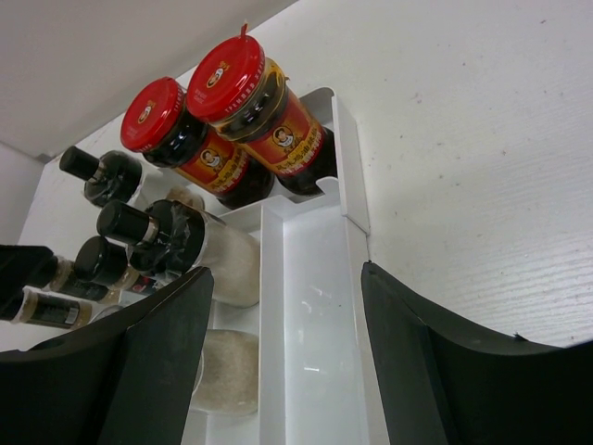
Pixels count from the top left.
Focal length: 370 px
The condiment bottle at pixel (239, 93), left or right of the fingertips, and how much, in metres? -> For the condiment bottle at pixel (239, 93): 0.03 m left.
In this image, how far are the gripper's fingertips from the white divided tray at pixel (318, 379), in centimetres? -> Roughly 15 cm.
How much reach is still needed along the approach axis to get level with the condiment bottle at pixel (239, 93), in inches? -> That'd be 5 in.
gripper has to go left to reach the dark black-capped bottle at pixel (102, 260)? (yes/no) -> yes
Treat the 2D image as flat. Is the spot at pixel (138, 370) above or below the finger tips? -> The spot at pixel (138, 370) appears below the finger tips in the 2D image.
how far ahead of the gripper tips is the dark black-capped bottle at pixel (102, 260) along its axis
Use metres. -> 0.09 m or so.
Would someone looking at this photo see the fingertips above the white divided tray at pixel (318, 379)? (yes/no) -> Yes.
